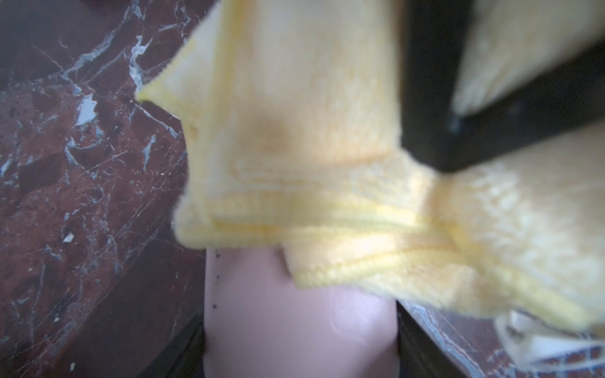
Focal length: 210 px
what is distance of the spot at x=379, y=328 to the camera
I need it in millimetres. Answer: Somewhere near 76 millimetres.
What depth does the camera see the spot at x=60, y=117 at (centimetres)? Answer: I'd say 14.4 centimetres.
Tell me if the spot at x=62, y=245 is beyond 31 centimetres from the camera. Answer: No
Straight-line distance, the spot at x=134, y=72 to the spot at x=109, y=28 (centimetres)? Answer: ~4.5 centimetres
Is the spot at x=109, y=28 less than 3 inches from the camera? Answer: No
